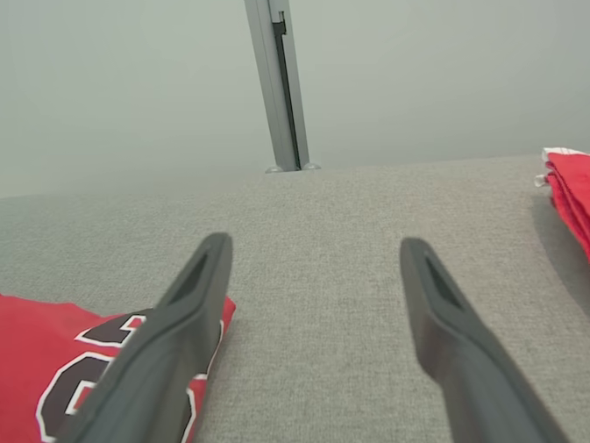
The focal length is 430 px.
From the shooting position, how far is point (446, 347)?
2.92 inches

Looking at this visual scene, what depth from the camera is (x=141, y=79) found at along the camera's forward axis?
0.76 meters

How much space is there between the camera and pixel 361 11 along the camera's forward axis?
0.65m

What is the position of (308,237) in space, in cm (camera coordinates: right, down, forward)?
(1.1, 1.3, 35.3)

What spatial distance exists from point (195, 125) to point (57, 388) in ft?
2.08

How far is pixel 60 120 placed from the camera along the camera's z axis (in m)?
0.82

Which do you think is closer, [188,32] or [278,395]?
[278,395]

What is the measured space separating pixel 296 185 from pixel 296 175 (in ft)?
0.10

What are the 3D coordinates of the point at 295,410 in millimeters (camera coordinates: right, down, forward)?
(0, 98, 221)

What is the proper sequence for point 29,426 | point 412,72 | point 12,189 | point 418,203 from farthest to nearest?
1. point 12,189
2. point 412,72
3. point 418,203
4. point 29,426

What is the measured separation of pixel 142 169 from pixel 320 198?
54.9cm

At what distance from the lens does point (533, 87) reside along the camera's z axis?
65.9 centimetres

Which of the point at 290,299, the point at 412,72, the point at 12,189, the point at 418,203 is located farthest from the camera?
the point at 12,189

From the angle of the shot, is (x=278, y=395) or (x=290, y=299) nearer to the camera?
(x=278, y=395)

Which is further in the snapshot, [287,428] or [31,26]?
[31,26]

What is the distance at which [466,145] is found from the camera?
2.388 feet

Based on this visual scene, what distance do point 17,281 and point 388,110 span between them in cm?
58.0

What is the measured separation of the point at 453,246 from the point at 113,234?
30.4 cm

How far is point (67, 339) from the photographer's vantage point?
9.37 inches

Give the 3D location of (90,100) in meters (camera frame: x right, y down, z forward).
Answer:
(-0.369, -0.219, 0.794)

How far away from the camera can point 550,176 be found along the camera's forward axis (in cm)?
29.7

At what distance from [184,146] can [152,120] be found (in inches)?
2.81

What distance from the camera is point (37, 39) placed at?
74.8cm
